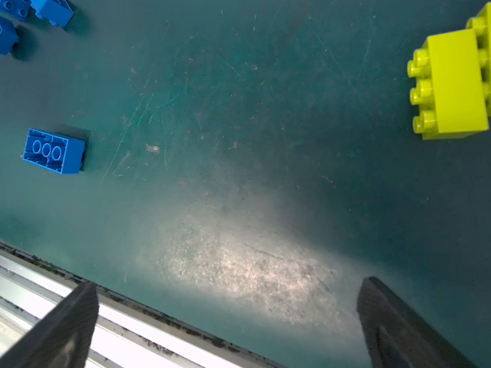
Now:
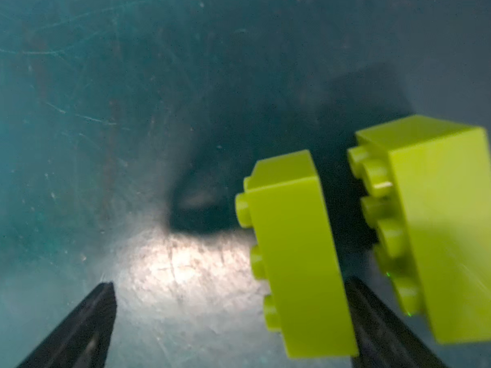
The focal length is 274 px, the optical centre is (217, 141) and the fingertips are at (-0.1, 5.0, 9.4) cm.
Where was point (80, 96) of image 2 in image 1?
out of view
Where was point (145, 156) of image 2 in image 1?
[324, 14]
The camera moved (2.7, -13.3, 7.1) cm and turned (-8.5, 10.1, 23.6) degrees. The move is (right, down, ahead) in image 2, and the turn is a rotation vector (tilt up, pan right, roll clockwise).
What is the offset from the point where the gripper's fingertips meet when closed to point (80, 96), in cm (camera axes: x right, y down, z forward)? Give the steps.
Same point in image 1: out of view, so can't triangulate
Depth ≈ 11.6 cm
Right of the camera = (x - centre x) * depth / focal length = (80 - 217) * 11.6 / 274 = -5.8 cm
Down from the camera = (y - centre y) * depth / focal length = (96 - 141) * 11.6 / 274 = -1.9 cm
Offset = (right, down, depth) - fingertips = (-5.8, -1.9, 11.6) - (-0.1, 5.0, 9.4) = (-5.7, -6.9, 2.2) cm
Between the fingers? no
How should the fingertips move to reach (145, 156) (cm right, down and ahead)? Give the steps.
Same point in image 1: (324, 14)
Lens distortion: small
With the camera's turn undone = (324, 14) rotated by (8.5, -10.1, -23.6) degrees = (210, -58)
Shift in y = -58 - 156 = -214 px
Pixels from centre = -58 - 141 = -199 px
Depth = (focal length * move down - pixels from centre * move ahead) / shift = (274 * (-13.3) - (-199) * 7.1) / (-214) = (-3644.2 - (-1412.9)) / (-214) = -2231.3 / (-214) = 10.4 cm
Right of the camera = (x - centre x) * depth / focal length = (145 - 217) * 10.4 / 274 = -2.7 cm
Down from the camera = (y - centre y) * depth / focal length = (156 - 141) * 10.4 / 274 = 0.6 cm
Offset = (right, down, depth) - fingertips = (-2.7, 0.6, 10.4) - (-0.1, 5.0, 9.4) = (-2.6, -4.4, 1.0) cm
Between the fingers? no
